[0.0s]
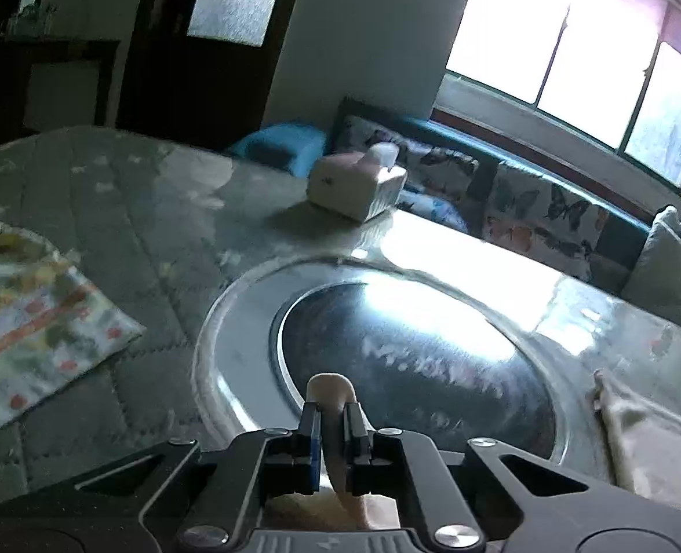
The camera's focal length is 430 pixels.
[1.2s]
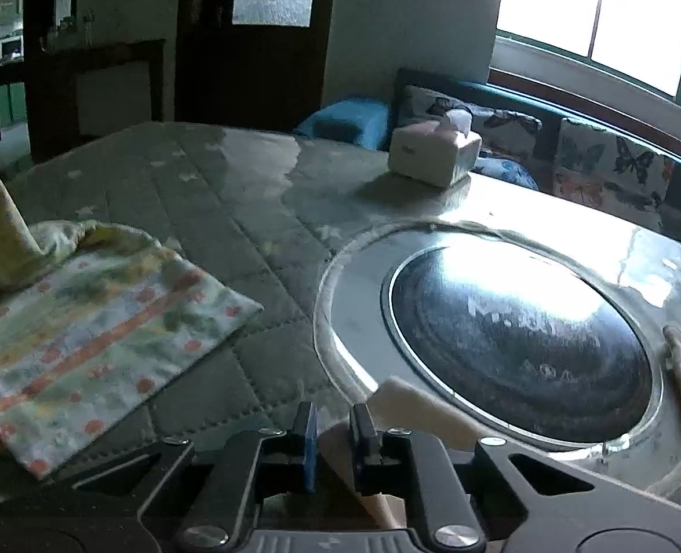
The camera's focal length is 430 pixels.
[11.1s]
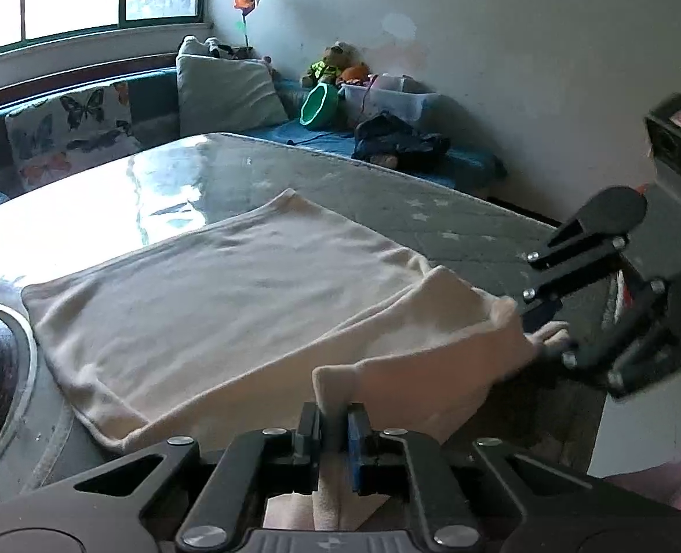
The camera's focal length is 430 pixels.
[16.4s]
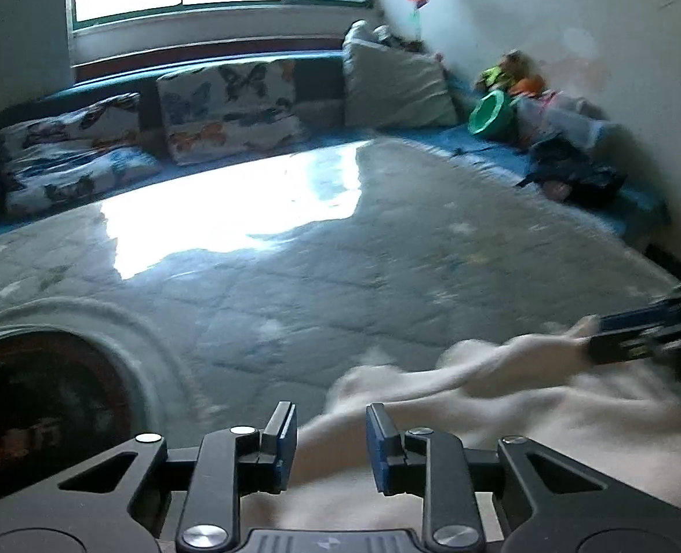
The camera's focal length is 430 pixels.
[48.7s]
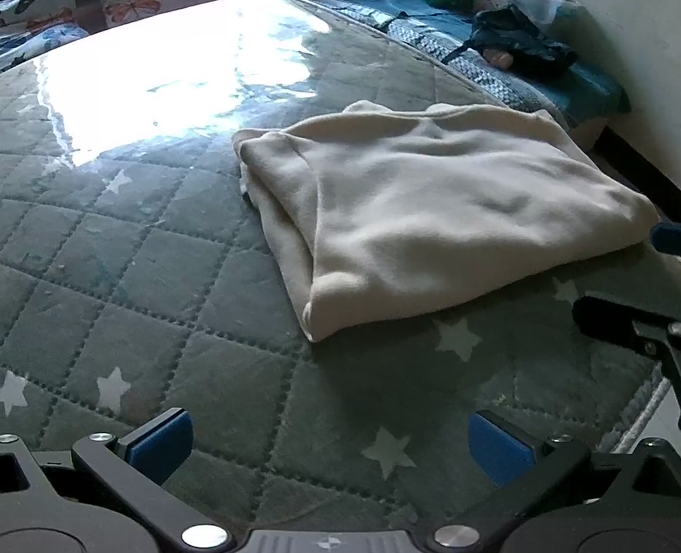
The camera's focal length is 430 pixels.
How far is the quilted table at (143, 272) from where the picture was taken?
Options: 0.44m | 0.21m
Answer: 0.21m
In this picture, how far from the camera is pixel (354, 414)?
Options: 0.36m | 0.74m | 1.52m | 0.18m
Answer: 0.18m
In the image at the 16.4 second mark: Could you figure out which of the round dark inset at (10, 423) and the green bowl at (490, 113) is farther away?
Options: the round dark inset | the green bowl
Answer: the green bowl
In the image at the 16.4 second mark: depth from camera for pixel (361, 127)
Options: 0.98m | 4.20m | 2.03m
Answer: 2.03m
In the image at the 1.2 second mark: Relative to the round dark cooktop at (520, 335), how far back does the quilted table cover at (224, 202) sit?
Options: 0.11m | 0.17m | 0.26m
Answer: 0.11m
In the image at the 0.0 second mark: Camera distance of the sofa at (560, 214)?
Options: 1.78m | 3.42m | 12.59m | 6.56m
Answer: 1.78m
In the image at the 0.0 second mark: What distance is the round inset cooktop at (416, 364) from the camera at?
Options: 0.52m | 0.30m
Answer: 0.30m
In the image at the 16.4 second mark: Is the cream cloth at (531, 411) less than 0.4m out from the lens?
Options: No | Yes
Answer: Yes
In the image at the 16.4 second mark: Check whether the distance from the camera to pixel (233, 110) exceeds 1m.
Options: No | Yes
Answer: Yes
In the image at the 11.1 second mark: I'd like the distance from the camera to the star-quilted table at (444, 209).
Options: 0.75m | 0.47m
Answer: 0.47m
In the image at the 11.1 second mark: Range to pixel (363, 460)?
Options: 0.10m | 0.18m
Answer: 0.10m
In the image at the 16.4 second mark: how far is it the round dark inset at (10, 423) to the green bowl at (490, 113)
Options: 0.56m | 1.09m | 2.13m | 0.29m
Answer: 2.13m
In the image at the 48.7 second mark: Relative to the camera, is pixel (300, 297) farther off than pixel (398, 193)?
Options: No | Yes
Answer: No
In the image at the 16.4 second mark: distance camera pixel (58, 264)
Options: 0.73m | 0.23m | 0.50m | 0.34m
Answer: 0.34m
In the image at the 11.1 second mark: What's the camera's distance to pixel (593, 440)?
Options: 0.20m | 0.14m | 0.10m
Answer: 0.20m
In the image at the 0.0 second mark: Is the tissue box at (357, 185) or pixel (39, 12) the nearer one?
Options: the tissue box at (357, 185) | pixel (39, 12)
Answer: the tissue box at (357, 185)
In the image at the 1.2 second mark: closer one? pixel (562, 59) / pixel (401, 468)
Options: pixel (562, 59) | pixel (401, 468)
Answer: pixel (401, 468)
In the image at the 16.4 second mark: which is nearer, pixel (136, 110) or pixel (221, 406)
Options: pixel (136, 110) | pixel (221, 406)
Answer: pixel (221, 406)
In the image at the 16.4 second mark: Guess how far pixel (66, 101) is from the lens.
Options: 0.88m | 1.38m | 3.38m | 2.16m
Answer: 1.38m
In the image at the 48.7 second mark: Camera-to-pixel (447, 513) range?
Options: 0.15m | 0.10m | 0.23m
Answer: 0.15m
